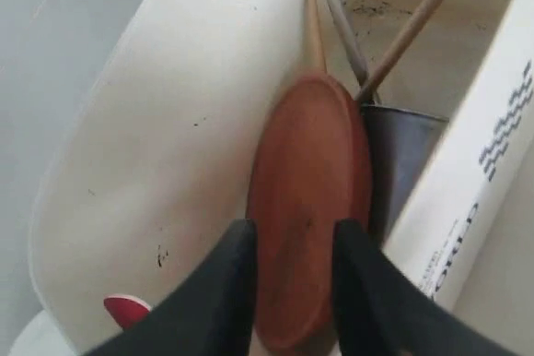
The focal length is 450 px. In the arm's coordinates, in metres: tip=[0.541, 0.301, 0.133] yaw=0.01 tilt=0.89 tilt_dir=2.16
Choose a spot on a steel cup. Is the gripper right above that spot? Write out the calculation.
Steel cup: at (405, 155)
Going straight down, the gripper lands at: (454, 276)
Offset right in the image ≈ 0.001 m
Offset up in the image ≈ 0.050 m
Image right, in the arm's axes = (cos(yaw), sin(yaw)) = (cos(0.01), sin(0.01)) = (1.000, 0.010)
Image up, in the arm's axes = (-sin(yaw), cos(yaw)) = (-0.010, 1.000)
Move = offset right * image right + offset up * image up = 0.001 * (1.000, 0.010) + 0.050 * (-0.010, 1.000) = (0.001, 0.050) m
Target = tip + move = (0.541, 0.301) + (0.001, 0.050) = (0.542, 0.351) m
Length of the move = sqrt(0.001^2 + 0.050^2) = 0.050 m
Lined up (within 0.02 m)? 0.050 >= 0.02, so no
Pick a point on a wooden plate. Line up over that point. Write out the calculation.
Wooden plate: at (308, 201)
Going straight down, the gripper lands at: (454, 276)
Offset right in the image ≈ -0.053 m
Offset up in the image ≈ 0.036 m
Image right, in the arm's axes = (cos(yaw), sin(yaw)) = (cos(0.01), sin(0.01)) = (1.000, 0.010)
Image up, in the arm's axes = (-sin(yaw), cos(yaw)) = (-0.010, 1.000)
Move = offset right * image right + offset up * image up = -0.053 * (1.000, 0.010) + 0.036 * (-0.010, 1.000) = (-0.053, 0.035) m
Target = tip + move = (0.541, 0.301) + (-0.053, 0.035) = (0.488, 0.336) m
Length of the move = sqrt((-0.053)^2 + 0.035^2) = 0.064 m
Lined up before the move (within 0.02 m)? 0.064 >= 0.02, so no
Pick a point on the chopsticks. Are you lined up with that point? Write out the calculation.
Chopsticks: at (428, 6)
Going straight down, the gripper lands at: (454, 276)
Offset right in the image ≈ 0.006 m, after correcting for the viewing angle (in raw pixels, the point is left of the landing spot)
Offset up in the image ≈ 0.161 m
Image right, in the arm's axes = (cos(yaw), sin(yaw)) = (cos(0.01), sin(0.01)) = (1.000, 0.010)
Image up, in the arm's axes = (-sin(yaw), cos(yaw)) = (-0.010, 1.000)
Move = offset right * image right + offset up * image up = 0.006 * (1.000, 0.010) + 0.161 * (-0.010, 1.000) = (0.004, 0.161) m
Target = tip + move = (0.541, 0.301) + (0.004, 0.161) = (0.545, 0.462) m
Length of the move = sqrt(0.004^2 + 0.161^2) = 0.161 m
Lined up (within 0.02 m)? 0.161 >= 0.02, so no
